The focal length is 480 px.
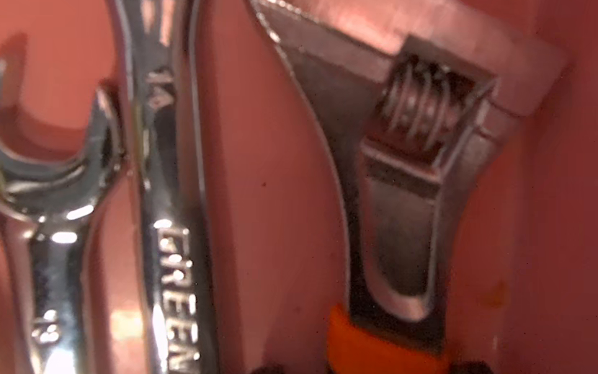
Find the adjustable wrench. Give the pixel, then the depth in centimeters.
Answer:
(410, 30), 7.8 centimeters

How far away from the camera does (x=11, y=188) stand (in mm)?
89

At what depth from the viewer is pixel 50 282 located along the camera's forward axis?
94 mm

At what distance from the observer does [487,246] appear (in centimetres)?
9.7

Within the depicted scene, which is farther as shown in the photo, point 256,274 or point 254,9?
point 256,274

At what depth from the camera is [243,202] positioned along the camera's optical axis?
0.312 feet

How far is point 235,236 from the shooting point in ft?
0.32

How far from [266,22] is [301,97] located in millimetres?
16

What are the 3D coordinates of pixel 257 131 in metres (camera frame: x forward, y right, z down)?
(0.092, -0.007, -0.010)

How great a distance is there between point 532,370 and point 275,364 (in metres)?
0.05

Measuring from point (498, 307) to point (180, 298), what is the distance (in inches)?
2.51

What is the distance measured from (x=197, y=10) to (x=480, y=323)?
8.0 centimetres

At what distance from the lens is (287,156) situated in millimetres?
93

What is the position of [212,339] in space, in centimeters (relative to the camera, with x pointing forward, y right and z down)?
(9.6, -1.5, 2.6)

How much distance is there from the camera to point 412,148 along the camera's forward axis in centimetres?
8.2

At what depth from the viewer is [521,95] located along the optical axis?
0.08 metres
